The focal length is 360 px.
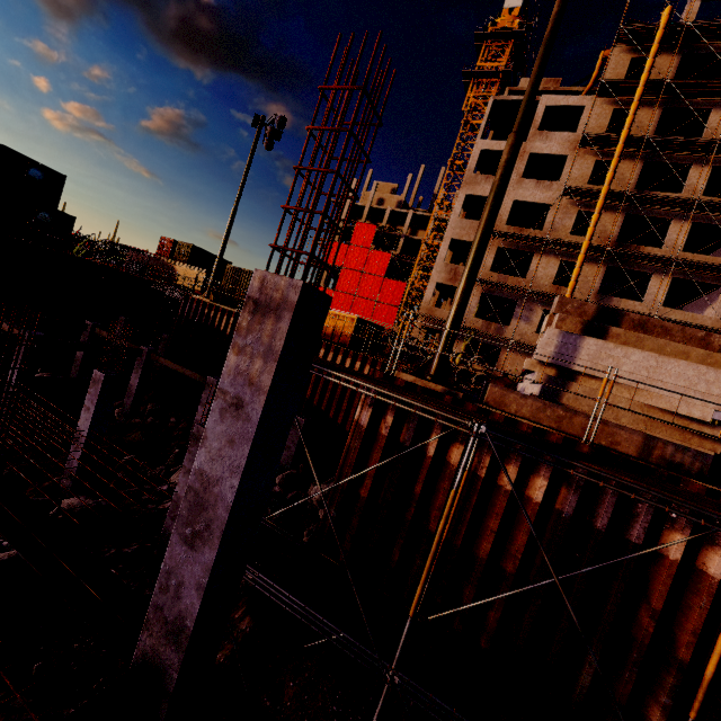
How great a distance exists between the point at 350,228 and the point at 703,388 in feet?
202

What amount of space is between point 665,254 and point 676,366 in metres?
23.5

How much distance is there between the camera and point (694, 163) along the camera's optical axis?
25.3 m

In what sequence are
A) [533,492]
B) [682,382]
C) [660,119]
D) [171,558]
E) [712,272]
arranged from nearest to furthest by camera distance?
1. [171,558]
2. [533,492]
3. [682,382]
4. [712,272]
5. [660,119]

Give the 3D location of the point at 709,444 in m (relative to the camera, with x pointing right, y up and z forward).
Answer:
(8.06, -1.94, 8.34)

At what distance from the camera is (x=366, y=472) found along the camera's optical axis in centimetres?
770

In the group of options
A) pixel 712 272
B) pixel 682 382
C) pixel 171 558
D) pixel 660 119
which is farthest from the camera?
pixel 660 119

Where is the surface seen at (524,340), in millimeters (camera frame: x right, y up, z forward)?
(12973, 1560, 28531)

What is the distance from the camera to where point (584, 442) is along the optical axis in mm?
6293

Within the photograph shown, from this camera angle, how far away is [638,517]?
5.81 m

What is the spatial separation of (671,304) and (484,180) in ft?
64.5

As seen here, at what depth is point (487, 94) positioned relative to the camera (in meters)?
42.2

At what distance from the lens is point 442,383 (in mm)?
7891

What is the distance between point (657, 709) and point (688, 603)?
5.52ft

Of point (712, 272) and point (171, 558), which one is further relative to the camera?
point (712, 272)

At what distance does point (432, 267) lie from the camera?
187ft

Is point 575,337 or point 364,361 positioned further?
point 364,361

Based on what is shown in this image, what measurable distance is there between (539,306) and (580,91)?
21.3m

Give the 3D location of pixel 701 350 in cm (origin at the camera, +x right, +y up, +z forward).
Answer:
(835, 23, 883)

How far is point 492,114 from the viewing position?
32.6 meters

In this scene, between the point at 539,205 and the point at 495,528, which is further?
the point at 539,205

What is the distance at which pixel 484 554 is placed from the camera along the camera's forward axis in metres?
6.59

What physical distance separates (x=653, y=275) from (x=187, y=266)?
135ft
